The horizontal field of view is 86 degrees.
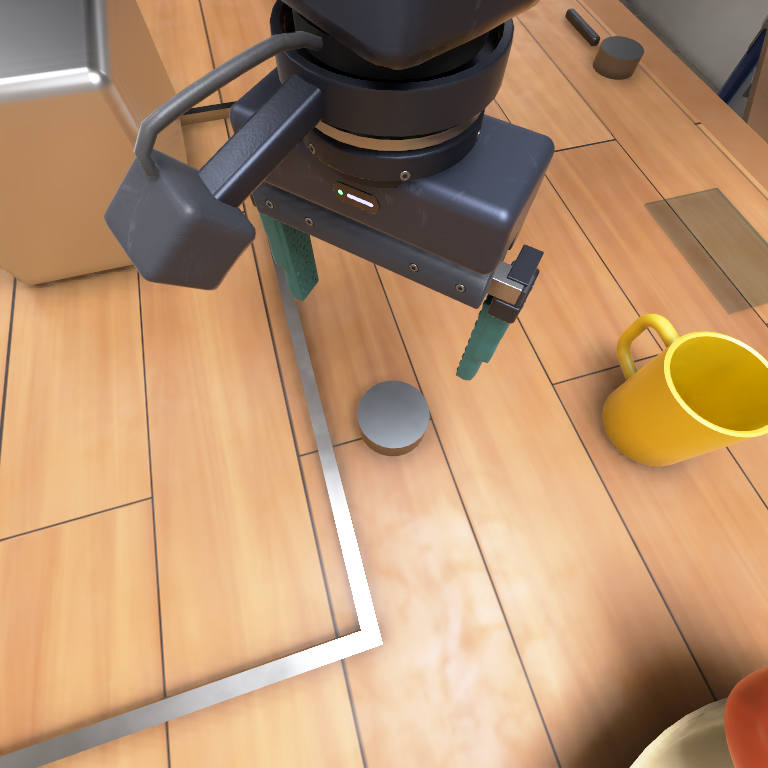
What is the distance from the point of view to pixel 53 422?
0.35 m

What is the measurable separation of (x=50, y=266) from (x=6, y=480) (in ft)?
0.66

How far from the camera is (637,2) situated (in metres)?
2.41

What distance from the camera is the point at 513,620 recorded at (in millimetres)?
298

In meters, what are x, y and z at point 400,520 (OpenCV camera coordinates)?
(0.013, 0.109, 0.326)

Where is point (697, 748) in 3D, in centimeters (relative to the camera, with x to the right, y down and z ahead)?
(19.5, 22.7, 25.3)

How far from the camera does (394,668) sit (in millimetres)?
285

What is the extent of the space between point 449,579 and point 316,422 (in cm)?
16.2

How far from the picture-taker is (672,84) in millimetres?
583

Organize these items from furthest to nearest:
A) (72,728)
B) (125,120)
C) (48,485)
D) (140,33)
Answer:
(140,33) → (48,485) → (125,120) → (72,728)

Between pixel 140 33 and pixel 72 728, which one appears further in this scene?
pixel 140 33

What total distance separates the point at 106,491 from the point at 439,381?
0.29 meters

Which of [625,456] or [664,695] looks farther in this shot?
[625,456]

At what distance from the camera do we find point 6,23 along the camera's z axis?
0.939 feet

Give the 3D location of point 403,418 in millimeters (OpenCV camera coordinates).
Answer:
(16, 28, 336)

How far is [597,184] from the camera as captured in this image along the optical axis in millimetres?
493

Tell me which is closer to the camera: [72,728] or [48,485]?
[72,728]

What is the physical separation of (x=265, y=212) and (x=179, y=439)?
0.24m

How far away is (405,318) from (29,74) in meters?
0.32

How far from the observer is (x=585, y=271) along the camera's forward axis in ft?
1.43

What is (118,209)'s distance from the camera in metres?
0.10

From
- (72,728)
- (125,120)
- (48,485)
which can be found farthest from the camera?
(48,485)

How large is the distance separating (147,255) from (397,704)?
1.025 ft
